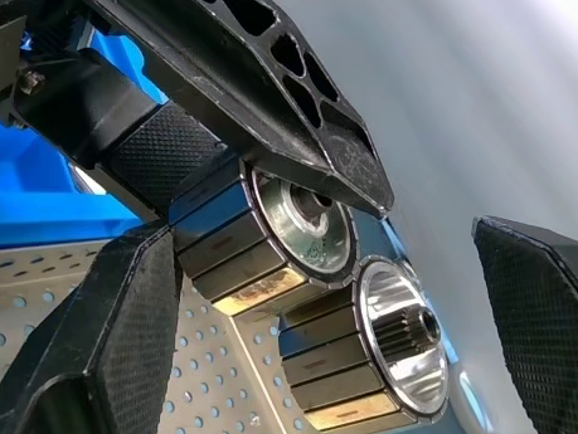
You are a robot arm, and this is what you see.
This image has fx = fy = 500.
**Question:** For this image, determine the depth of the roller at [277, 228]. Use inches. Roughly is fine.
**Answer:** about 4 inches

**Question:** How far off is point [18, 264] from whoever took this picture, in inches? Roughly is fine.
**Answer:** about 8 inches

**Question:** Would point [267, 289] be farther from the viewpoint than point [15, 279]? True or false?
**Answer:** false

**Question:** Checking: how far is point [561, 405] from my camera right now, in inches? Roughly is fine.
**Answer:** about 3 inches

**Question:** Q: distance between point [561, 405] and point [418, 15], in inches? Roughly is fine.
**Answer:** about 24 inches

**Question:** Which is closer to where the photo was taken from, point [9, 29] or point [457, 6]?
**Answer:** point [9, 29]

